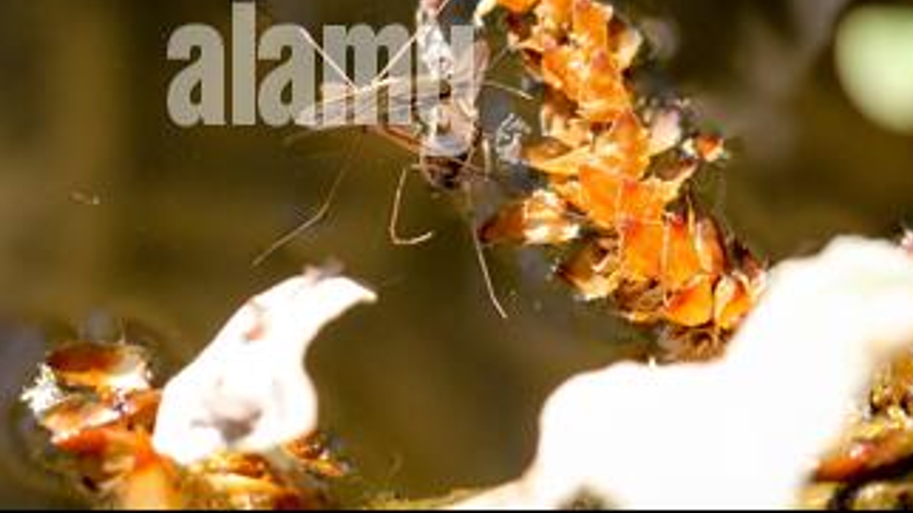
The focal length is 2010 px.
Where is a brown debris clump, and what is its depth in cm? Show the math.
Location: (129, 460)
Endpoints: (26, 392), (330, 505)
Size in the image = √((330 − 26)² + (505 − 392)²) = 324 px
Real size ≈ 1.9 cm
Depth = focal length × real size / size in the image = 2010 × 1.9 / 324 = 11.8 cm
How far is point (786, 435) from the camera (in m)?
0.110
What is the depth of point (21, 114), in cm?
13.5
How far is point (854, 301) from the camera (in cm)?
11.4
